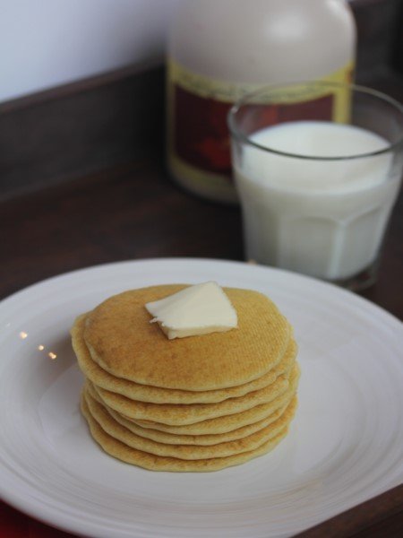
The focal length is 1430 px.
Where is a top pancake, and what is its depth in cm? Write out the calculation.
Location: (189, 354)
Edge pixels: (85, 340), (287, 343)
Span in the image = sqrt((287 - 85)^2 + (343 - 340)^2) = 202 px
Real span ≈ 9.1 cm
Depth = focal length * real span / span in the image = 1430 * 9.1 / 202 = 64.4 cm
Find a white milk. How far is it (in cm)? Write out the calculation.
Location: (315, 198)
Edge pixels: (242, 157), (381, 236)
Span in the image = sqrt((381 - 242)^2 + (236 - 157)^2) = 160 px
Real span ≈ 8.8 cm
Depth = focal length * real span / span in the image = 1430 * 8.8 / 160 = 78.7 cm
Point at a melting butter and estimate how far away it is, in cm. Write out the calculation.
Location: (194, 311)
Edge pixels: (151, 315), (234, 308)
Span in the image = sqrt((234 - 151)^2 + (315 - 308)^2) = 83 px
Real span ≈ 3.8 cm
Depth = focal length * real span / span in the image = 1430 * 3.8 / 83 = 65.5 cm
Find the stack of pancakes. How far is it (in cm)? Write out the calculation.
Location: (186, 384)
Edge pixels: (84, 375), (295, 391)
Span in the image = sqrt((295 - 84)^2 + (391 - 375)^2) = 212 px
Real span ≈ 9.5 cm
Depth = focal length * real span / span in the image = 1430 * 9.5 / 212 = 64.1 cm
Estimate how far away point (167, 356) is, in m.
0.63
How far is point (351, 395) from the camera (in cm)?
69.0
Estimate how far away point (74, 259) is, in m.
0.81
